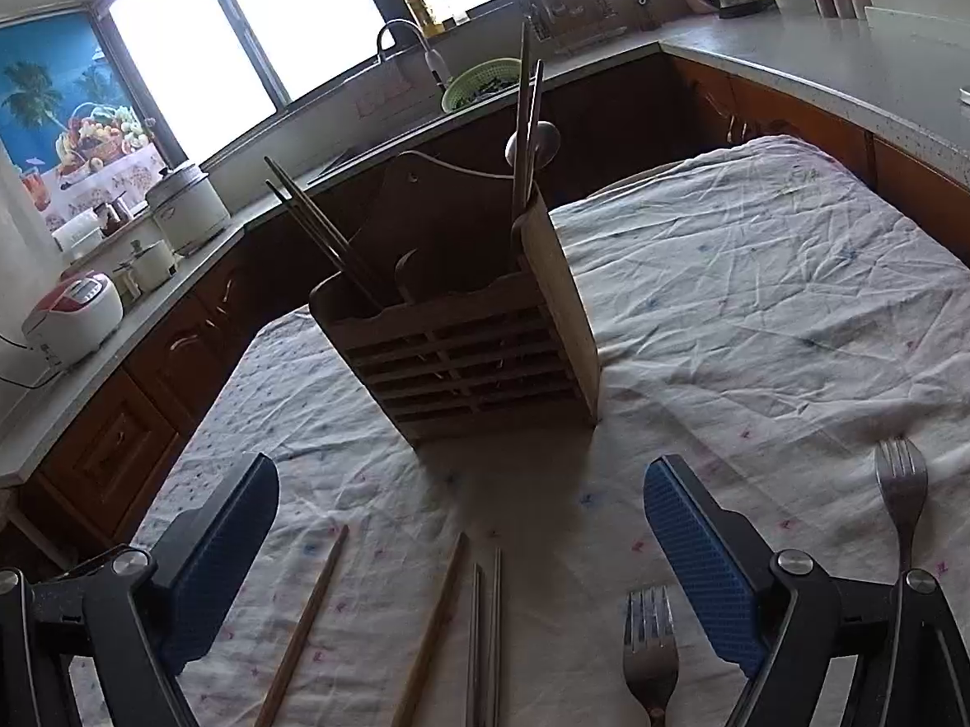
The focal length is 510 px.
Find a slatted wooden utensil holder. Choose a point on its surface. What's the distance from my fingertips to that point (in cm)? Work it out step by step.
Where the fingertips would meet: at (462, 457), depth ≈ 12.9 cm
Slatted wooden utensil holder: at (489, 344), depth ≈ 29.4 cm
Ahead = object depth − fingertip depth = 29.4 − 12.9 = 16.5 cm
Right of the fingertips ≈ 1.7 cm
Down from the fingertips ≈ -2.1 cm
Distance = √(ahead² + right² + down²) = √(16.5² + 1.7² + (-2.1)²) = 16.7 cm
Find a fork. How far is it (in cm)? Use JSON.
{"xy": [650, 658], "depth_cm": 16.3}
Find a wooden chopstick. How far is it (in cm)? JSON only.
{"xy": [279, 683], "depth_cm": 22.6}
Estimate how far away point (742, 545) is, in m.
0.074
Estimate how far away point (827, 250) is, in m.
0.315
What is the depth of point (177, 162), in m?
2.237
